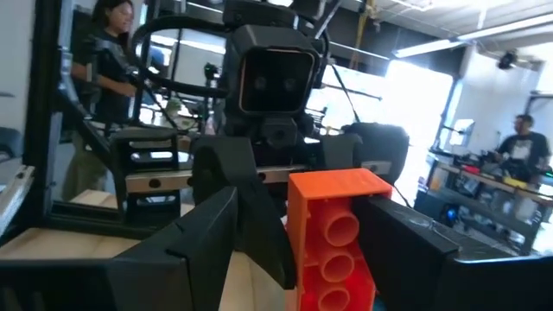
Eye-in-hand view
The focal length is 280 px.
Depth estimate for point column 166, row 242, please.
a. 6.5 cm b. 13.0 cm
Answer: a. 6.5 cm
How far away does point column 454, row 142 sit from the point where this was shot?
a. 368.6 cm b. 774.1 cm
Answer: a. 368.6 cm
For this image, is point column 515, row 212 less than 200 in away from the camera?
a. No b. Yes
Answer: b. Yes
